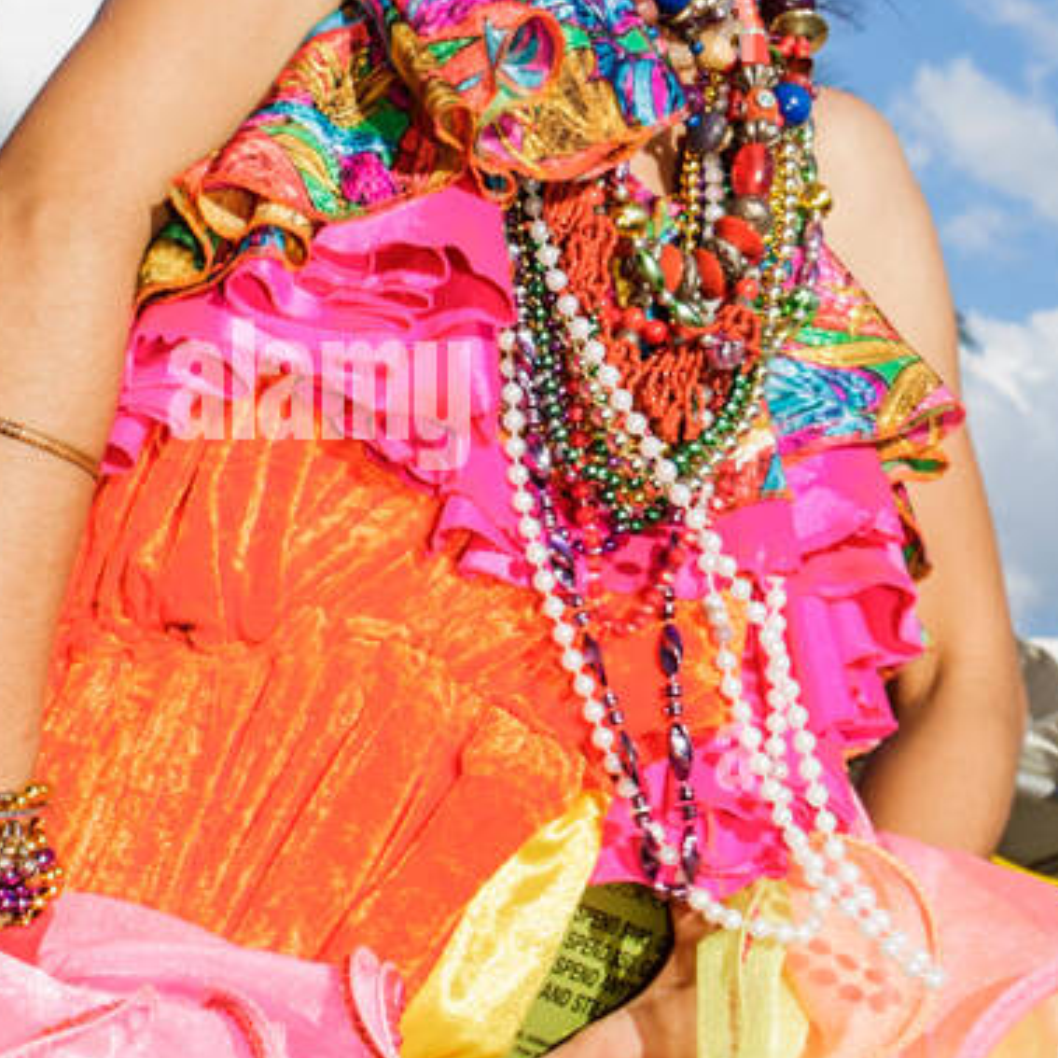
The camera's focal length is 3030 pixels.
1. Compute the depth of the red beaded necklace at pixel (x=726, y=174) in camera coordinates.
a. 7.2 feet
b. 2.6 feet
c. 4.4 feet
c
2. Give me the range from the camera to the pearl necklace at pixel (x=726, y=603).
a. 2.0 feet
b. 19.3 feet
c. 4.3 feet
d. 9.1 feet
c
3. How far is the red beaded necklace at pixel (x=726, y=174) away from the pearl necklace at pixel (x=726, y=603)?
a. 0.6 feet
b. 0.4 feet
a
4. Tell me how far into the scene the spot at pixel (x=558, y=440) sits, measured from the camera.
a. 1.0 feet
b. 8.2 feet
c. 2.1 feet
d. 4.1 feet
d
